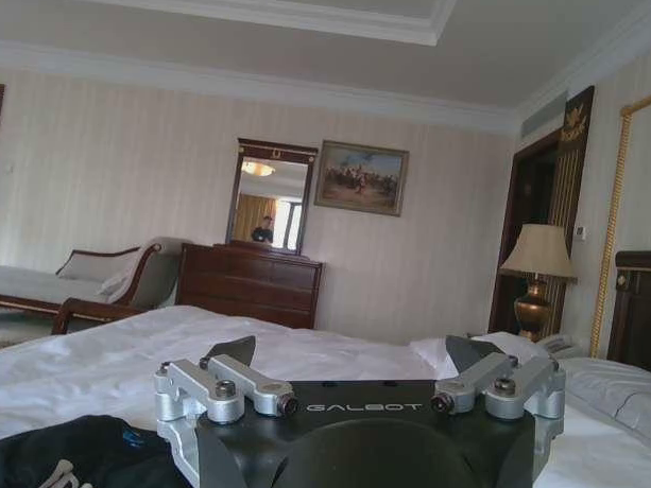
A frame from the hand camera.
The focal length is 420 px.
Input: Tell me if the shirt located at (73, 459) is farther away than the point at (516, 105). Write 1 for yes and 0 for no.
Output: 0
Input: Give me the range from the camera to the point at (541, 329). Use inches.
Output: Roughly 95.7in from the viewpoint.
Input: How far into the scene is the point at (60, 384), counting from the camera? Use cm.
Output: It's 84.5cm away.
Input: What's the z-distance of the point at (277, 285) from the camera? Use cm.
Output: Roughly 332.3cm.
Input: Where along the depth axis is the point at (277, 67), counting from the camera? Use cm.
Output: Roughly 353.6cm.
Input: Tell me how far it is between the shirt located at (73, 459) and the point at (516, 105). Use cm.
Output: About 391.6cm, straight-line.
